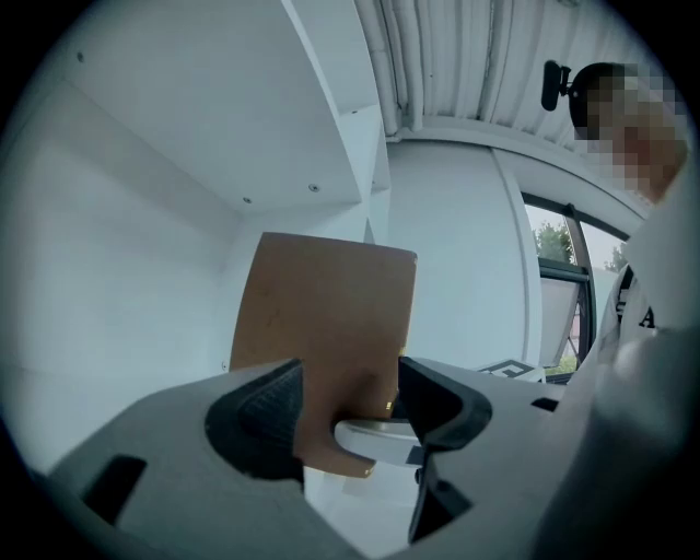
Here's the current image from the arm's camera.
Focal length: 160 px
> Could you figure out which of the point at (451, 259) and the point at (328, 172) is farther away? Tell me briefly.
Probably the point at (451, 259).
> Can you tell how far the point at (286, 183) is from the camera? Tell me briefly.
About 0.180 meters.
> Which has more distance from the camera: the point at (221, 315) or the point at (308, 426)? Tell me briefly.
Farther: the point at (221, 315)
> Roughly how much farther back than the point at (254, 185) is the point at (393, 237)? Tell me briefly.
Around 0.674 meters, I think.
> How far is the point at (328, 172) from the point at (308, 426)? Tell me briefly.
roughly 0.259 meters
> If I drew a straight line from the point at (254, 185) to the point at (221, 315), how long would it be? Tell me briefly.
That's roughly 0.206 meters.
